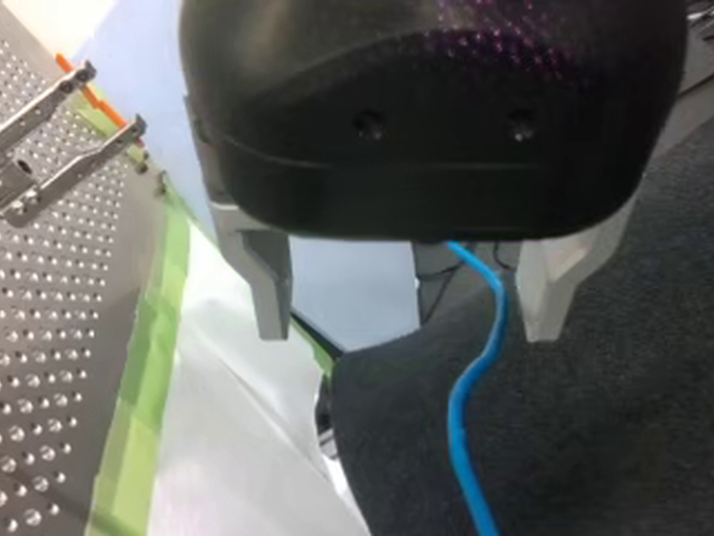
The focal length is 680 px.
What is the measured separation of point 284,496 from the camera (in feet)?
1.915

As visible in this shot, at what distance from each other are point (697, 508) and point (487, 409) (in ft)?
0.718

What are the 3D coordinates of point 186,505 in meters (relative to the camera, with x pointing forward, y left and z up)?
(0.434, 0.110, -0.153)

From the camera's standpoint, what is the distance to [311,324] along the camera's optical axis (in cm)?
90.1

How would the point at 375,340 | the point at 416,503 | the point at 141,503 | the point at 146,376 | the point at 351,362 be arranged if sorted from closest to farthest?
the point at 141,503
the point at 146,376
the point at 416,503
the point at 351,362
the point at 375,340

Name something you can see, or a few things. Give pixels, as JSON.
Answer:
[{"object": "blue cable", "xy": [458, 396]}]

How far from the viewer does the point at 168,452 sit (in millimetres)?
453

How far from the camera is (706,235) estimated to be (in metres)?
0.720

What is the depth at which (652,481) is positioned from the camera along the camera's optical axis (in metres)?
0.633

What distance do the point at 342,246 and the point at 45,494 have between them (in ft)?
2.466

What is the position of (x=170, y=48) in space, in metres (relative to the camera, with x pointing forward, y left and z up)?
(0.947, 0.256, 0.302)

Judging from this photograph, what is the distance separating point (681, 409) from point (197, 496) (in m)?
0.467

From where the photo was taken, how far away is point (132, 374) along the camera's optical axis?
0.464 meters

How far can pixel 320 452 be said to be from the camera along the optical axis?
2.414ft

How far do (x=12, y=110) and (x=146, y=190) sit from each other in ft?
0.531

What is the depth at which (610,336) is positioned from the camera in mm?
712

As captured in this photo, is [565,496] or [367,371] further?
[367,371]

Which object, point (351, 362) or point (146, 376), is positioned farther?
point (351, 362)
